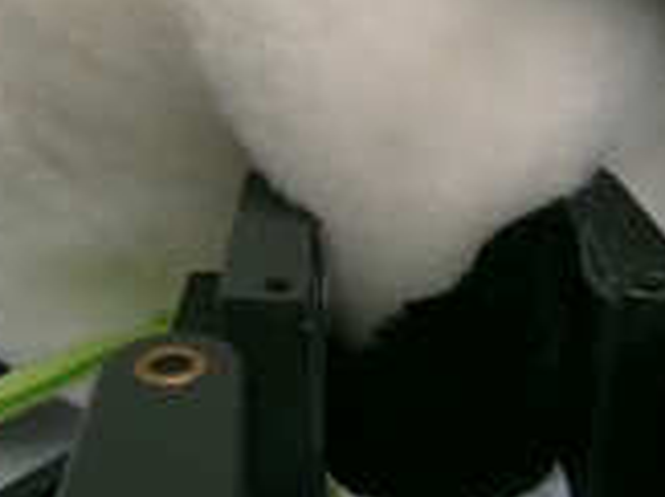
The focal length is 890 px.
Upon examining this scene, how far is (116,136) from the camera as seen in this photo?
10.0 centimetres

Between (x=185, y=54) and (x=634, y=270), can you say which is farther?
(x=185, y=54)

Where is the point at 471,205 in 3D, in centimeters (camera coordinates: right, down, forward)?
(1.4, -0.4, 8.9)

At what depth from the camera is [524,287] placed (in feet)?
0.290

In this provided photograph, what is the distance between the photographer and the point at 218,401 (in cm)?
6.7

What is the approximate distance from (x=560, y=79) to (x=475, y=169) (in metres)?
0.015

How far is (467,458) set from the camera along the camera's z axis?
90 mm

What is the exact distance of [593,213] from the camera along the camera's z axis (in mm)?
88

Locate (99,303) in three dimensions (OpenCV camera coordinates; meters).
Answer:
(-0.032, 0.007, 0.122)

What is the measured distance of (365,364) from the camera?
0.313 feet

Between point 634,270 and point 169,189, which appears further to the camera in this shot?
point 169,189

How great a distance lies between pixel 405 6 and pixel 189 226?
37 mm

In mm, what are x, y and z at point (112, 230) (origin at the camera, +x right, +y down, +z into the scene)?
(-28, -2, 112)

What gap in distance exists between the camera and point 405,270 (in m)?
0.092

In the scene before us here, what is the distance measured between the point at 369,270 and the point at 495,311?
0.014 metres

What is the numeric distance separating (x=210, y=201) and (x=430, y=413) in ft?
0.116

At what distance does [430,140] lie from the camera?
8.7cm

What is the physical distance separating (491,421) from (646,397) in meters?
0.016

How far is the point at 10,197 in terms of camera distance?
11.2 cm

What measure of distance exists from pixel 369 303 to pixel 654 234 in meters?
0.030
